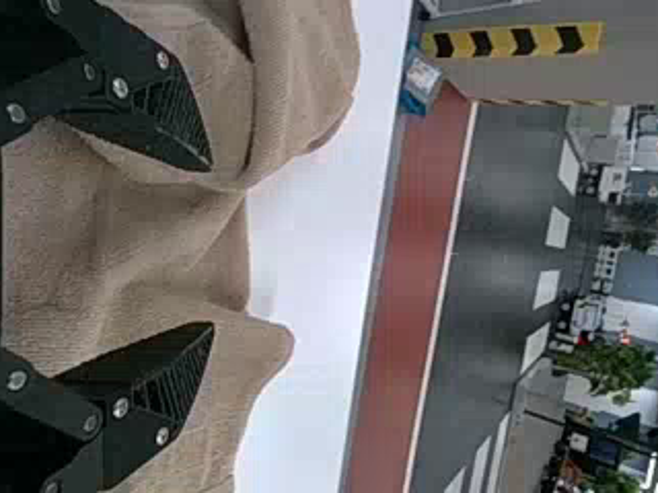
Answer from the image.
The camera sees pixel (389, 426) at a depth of 2.86 m.
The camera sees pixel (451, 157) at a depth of 2.81 m.
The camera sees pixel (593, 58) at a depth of 1.79 m.
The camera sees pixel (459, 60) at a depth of 2.11 m.
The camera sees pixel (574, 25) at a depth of 1.70 m.
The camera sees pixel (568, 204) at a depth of 6.81 m.
